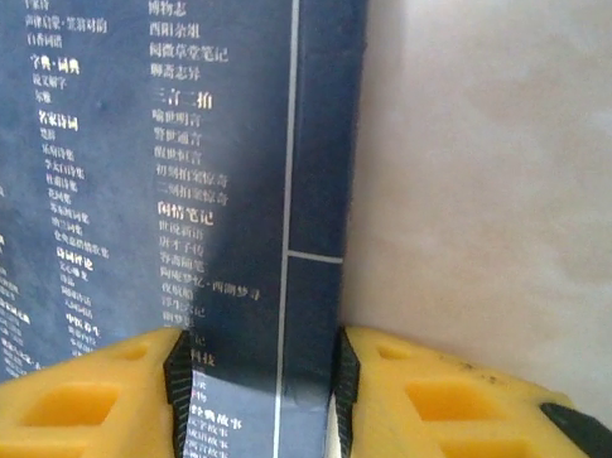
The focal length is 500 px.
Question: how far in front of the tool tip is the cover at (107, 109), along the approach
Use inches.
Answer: About 0.7 inches.

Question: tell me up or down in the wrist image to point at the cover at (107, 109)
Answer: Up.

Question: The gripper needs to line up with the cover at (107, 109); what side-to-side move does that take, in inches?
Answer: 1.1 inches to the left.

